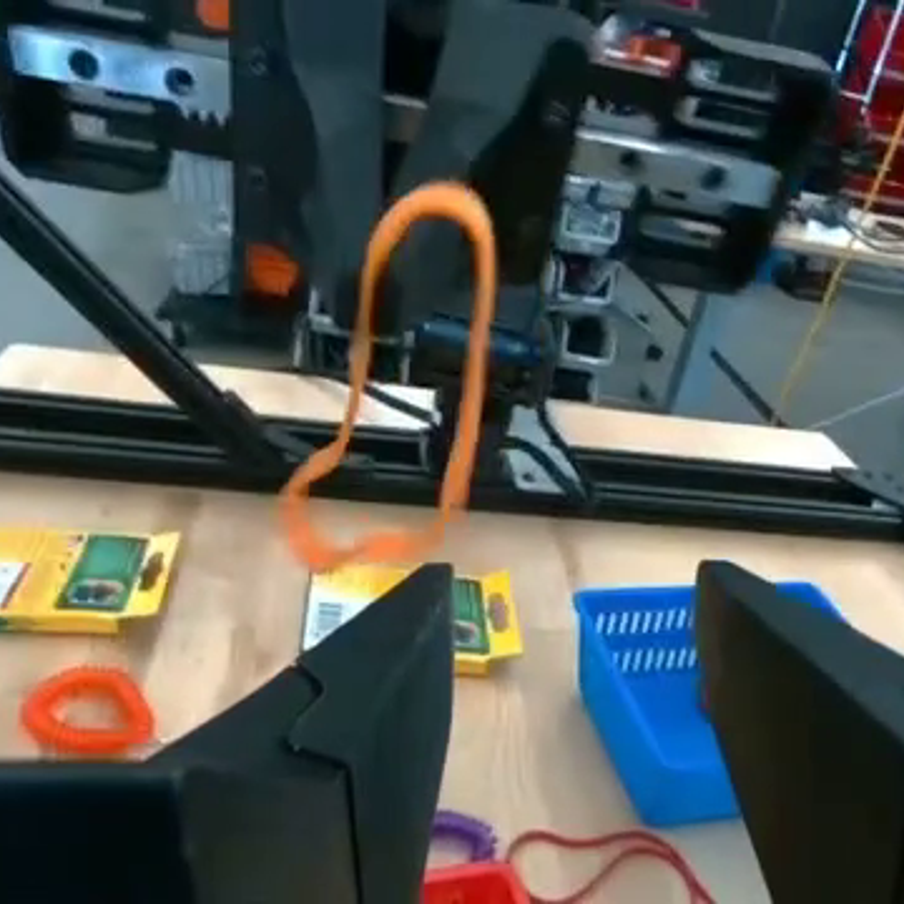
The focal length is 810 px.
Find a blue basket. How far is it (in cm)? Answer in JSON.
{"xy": [636, 629], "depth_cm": 44.2}
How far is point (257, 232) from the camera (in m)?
0.181
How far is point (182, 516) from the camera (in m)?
0.504
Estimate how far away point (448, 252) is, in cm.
14.1
